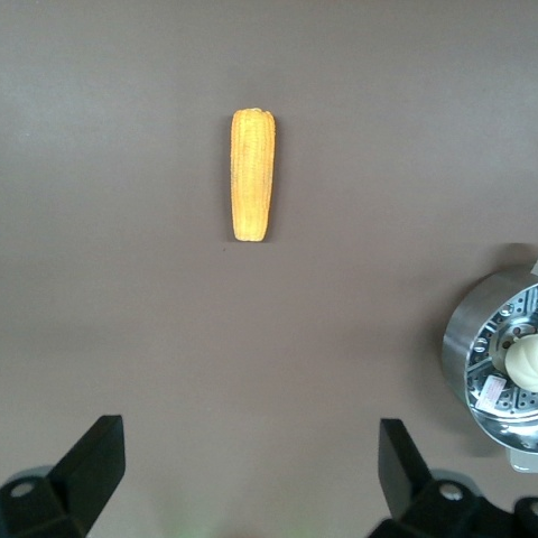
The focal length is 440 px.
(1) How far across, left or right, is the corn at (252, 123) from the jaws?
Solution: 21 mm left.
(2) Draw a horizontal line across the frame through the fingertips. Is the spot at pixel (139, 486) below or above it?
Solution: Below.
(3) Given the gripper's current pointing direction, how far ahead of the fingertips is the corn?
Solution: 348 mm.
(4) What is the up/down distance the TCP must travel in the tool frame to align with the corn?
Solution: 186 mm up.
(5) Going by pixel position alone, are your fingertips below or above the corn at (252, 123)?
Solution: Below.
